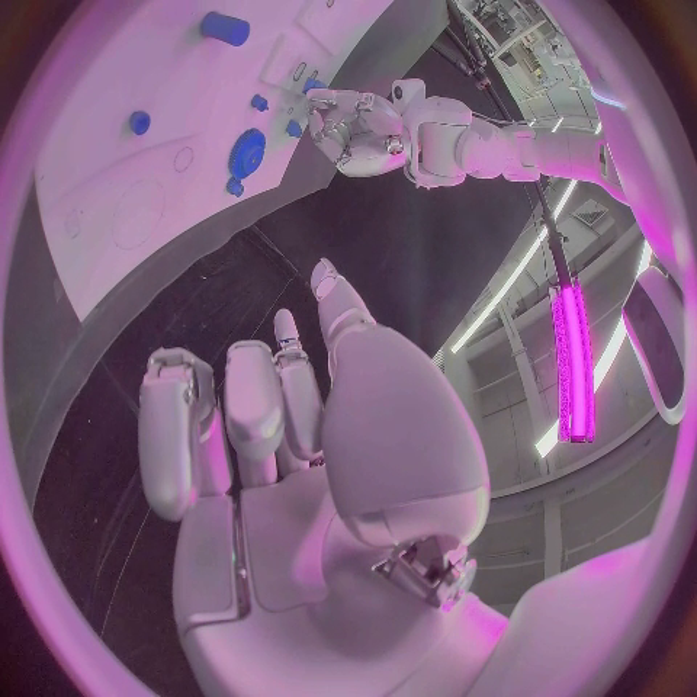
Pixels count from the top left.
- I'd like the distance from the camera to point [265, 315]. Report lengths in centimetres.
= 81.6
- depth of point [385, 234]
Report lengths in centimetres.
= 98.9
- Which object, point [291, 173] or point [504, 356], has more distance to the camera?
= point [504, 356]
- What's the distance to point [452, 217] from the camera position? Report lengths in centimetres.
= 92.2
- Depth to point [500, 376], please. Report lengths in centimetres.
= 224.0
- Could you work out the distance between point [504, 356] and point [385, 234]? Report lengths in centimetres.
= 249.7
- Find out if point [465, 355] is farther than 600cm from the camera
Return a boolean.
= False
